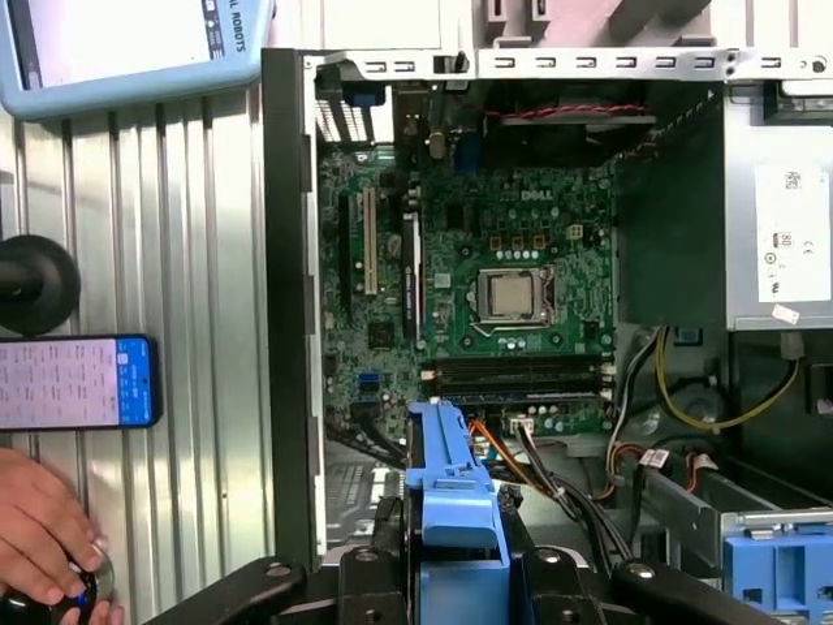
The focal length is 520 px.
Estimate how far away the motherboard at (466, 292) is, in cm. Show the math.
Real size ≈ 19.8 cm
Opposite edges: (466, 174), (468, 415)
Size in the image = √((468 - 466)² + (415 - 174)²) = 241 px
Depth = focal length × real size / size in the image = 520 × 19.8 / 241 = 42.7 cm
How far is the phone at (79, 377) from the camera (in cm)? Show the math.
Real size ≈ 7.7 cm
Opposite edges: (79, 336), (81, 428)
Size in the image = √((81 - 79)² + (428 - 336)²) = 92 px
Depth = focal length × real size / size in the image = 520 × 7.7 / 92 = 43.5 cm
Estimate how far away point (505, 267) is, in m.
0.43
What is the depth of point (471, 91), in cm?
28.8
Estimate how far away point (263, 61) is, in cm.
26.8
